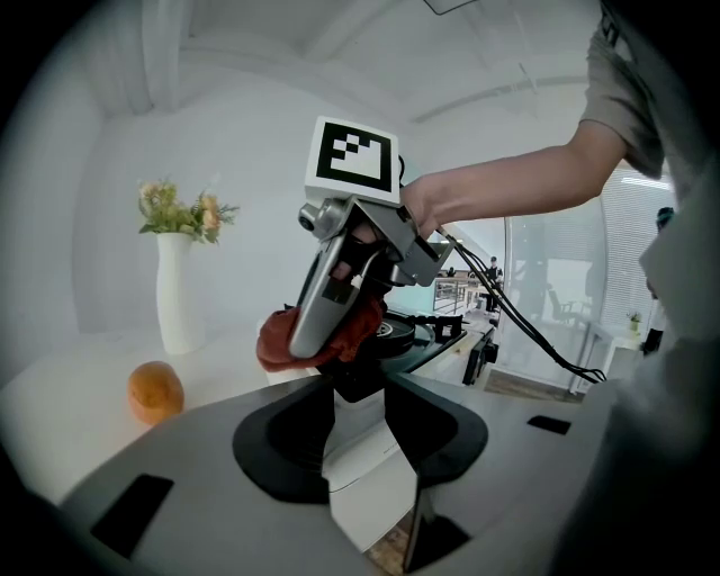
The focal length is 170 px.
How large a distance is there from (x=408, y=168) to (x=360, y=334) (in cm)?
214.5

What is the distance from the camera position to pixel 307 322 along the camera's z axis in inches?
4.71

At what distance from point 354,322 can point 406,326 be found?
12.1 cm

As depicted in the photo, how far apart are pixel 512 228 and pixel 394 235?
2200 millimetres

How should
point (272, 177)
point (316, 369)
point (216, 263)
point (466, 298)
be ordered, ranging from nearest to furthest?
point (316, 369) < point (216, 263) < point (272, 177) < point (466, 298)

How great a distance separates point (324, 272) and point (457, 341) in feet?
0.61

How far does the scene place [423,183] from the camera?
141 millimetres

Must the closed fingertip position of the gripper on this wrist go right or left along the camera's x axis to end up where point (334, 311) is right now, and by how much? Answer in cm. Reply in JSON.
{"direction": "left", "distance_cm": 2.6}

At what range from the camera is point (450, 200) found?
14.4 cm

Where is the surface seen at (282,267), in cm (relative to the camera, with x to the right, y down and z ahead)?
(-37.5, -11.6, 79.0)

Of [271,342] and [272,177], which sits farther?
[272,177]

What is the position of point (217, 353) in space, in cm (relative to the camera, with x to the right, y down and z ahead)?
(-28.6, 12.8, 27.4)

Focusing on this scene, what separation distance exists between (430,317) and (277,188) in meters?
0.91

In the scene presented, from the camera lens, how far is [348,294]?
12.2 cm

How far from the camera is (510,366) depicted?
146.7cm

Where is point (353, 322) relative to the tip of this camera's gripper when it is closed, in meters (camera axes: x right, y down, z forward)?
(-0.012, -0.028, 0.027)

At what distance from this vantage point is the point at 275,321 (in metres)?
0.13

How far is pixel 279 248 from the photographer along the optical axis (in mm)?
773

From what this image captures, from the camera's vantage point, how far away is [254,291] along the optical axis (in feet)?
2.35

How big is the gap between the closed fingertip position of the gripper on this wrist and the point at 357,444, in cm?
4.8

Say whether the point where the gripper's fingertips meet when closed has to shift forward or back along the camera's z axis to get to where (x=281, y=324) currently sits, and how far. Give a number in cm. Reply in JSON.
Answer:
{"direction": "forward", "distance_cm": 2.2}

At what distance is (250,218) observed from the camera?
679 millimetres

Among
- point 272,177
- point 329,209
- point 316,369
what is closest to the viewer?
point 329,209

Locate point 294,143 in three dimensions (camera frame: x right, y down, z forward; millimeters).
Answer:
(-370, -841, 754)

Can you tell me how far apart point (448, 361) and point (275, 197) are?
0.94 meters

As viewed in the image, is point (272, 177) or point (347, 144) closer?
point (347, 144)
